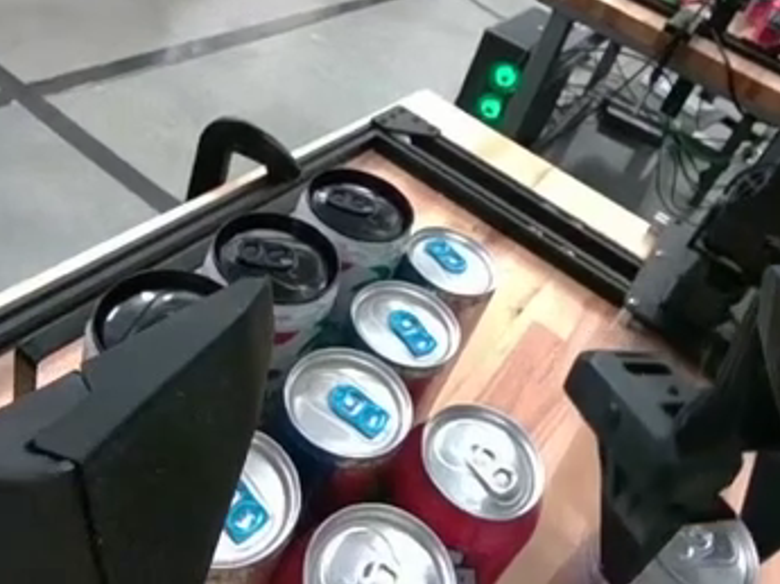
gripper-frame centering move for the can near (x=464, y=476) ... 2 millimetres right; 155 millimetres down
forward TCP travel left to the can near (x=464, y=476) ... 140 millimetres
